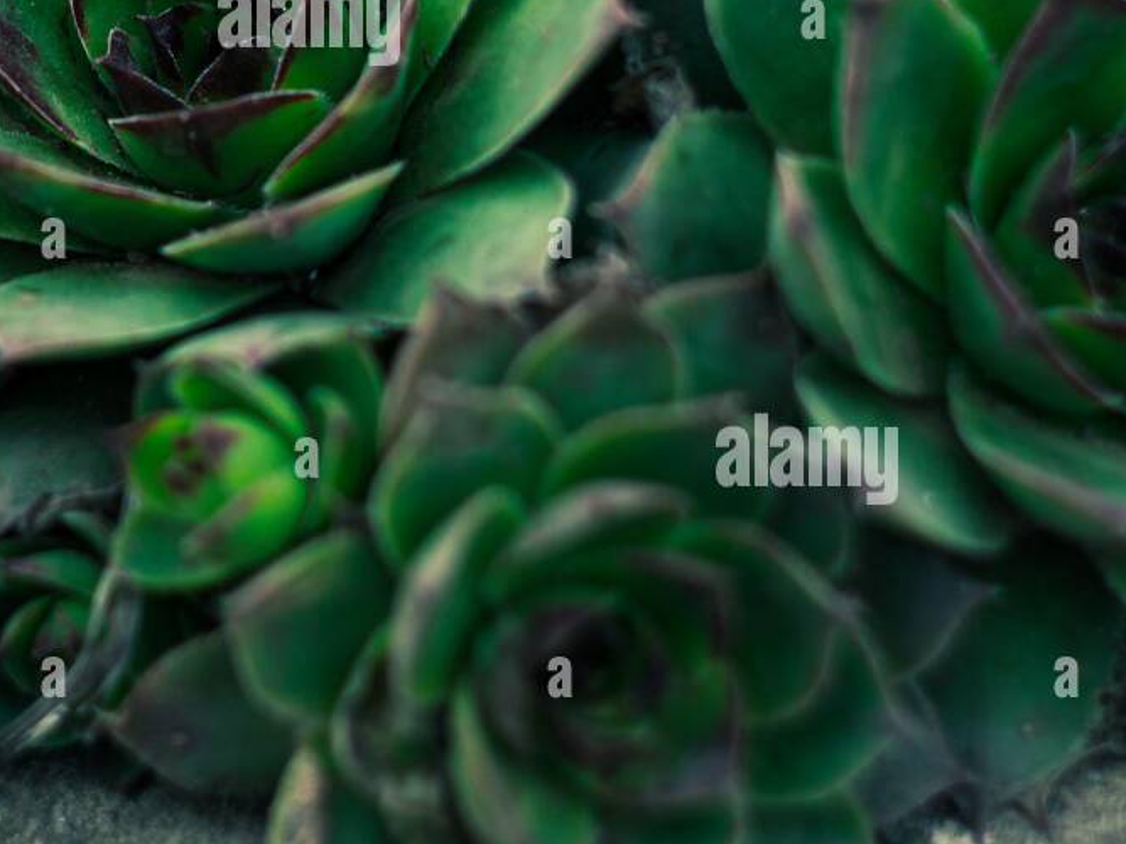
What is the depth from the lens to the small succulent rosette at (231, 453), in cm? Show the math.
Opposite edges: (247, 322), (247, 576)
Real size across the line of sight ~ 1.8 cm
Apparent size = 576 - 322 = 254 px
Focal length ~ 3870 px
Distance = focal length * real size / apparent size = 3870 * 1.8 / 254 = 27.4 cm
